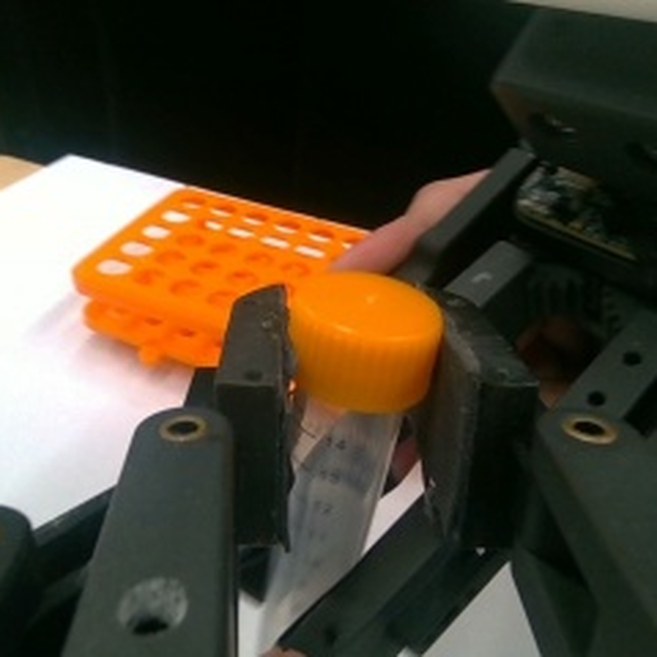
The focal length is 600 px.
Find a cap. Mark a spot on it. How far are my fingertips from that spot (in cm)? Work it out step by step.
Where the fingertips would meet: at (339, 338), depth ≈ 11.2 cm
Cap: at (365, 324), depth ≈ 9.1 cm
Forward = object depth - fingertip depth = 9.1 - 11.2 = -2.1 cm
Right of the fingertips ≈ 0.2 cm
Down from the fingertips ≈ -0.3 cm
Straight-line distance = √(forward² + right² + down²) = √((-2.1)² + 0.2² + (-0.3)²) = 2.1 cm
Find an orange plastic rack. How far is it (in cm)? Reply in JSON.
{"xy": [209, 247], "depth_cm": 34.7}
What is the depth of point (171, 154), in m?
1.284
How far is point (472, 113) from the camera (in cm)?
92.3
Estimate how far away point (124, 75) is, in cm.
123.6
